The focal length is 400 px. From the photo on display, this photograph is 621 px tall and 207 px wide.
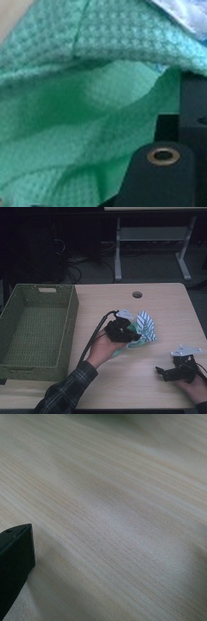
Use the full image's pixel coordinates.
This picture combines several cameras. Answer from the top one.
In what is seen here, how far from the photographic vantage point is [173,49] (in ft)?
0.309

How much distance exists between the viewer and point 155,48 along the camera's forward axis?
3.75 inches

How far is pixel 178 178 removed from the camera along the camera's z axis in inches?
2.51

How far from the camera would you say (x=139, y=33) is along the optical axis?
0.097 metres

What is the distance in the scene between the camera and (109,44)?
98 mm
